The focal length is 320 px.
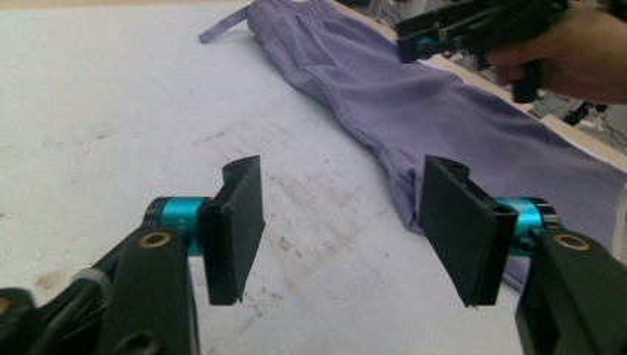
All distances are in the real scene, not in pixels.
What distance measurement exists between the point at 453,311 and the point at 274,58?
0.899ft

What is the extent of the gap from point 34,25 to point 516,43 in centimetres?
42.1

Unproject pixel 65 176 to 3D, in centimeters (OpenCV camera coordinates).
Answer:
(-13.8, 0.0, 17.7)

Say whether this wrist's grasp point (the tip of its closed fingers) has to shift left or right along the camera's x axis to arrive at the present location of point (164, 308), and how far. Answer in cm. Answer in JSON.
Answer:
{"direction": "left", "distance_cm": 3.3}

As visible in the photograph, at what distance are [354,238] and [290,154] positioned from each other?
8.0cm

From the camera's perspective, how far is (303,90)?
304 mm

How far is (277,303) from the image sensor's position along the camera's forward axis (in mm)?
154

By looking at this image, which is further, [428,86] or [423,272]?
[428,86]

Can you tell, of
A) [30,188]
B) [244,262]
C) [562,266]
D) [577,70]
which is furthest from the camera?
[577,70]

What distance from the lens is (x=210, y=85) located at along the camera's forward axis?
0.279m

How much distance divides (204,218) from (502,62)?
0.312 m

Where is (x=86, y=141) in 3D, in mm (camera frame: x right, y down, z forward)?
(-142, -23, 200)

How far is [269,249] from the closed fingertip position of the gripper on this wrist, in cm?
7.7

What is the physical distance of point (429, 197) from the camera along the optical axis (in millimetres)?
107

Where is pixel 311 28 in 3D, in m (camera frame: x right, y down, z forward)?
(-0.003, -0.164, 0.354)

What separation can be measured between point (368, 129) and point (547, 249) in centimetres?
21.6

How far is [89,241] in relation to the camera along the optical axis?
0.154 m

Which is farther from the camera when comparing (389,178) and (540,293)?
(389,178)

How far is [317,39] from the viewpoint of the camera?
1.132 feet

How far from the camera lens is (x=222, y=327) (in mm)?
141

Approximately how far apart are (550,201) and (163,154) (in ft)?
1.009

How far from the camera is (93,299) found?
2.37 inches

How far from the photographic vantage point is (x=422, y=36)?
0.973 feet

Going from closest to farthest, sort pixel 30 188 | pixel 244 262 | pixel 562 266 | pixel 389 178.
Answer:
pixel 562 266 → pixel 244 262 → pixel 30 188 → pixel 389 178

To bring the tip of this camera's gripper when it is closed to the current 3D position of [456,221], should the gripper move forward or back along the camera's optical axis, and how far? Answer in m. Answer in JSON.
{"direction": "back", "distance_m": 0.025}

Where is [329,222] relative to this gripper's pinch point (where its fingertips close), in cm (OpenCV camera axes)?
(0.0, 2.0, 8.5)

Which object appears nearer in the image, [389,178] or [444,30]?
[389,178]
